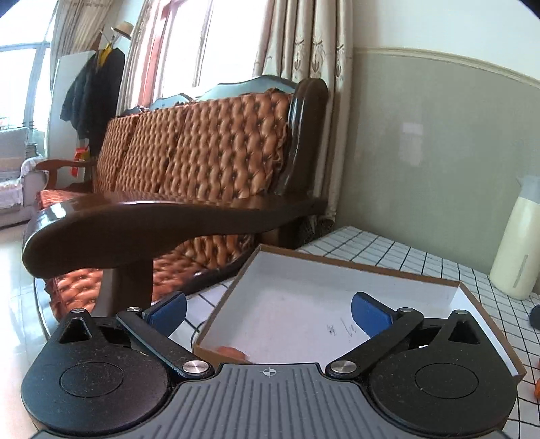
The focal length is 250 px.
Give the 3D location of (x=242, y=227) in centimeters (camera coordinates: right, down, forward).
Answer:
(-4.8, -1.0, 43.0)

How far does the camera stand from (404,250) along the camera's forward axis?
1.849ft

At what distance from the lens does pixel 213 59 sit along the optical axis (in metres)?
1.076

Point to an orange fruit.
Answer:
(233, 351)

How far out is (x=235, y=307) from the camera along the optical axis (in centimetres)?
26.0

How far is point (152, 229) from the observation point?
0.287m

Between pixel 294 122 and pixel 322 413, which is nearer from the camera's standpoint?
pixel 322 413

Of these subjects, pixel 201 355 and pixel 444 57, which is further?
pixel 444 57

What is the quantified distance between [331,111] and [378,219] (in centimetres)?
33.7

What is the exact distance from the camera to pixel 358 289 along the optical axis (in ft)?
1.136

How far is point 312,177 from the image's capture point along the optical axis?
0.703m

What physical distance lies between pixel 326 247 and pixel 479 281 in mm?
386

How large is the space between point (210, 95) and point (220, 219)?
0.670 m

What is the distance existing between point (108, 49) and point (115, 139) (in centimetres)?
112.5

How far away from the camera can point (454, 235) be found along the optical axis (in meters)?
0.537

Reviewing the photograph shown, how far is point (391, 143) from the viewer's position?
1.991 ft

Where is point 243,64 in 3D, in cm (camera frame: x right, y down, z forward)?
(-11.9, -75.8, 94.5)

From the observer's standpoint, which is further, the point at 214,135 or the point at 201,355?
the point at 214,135
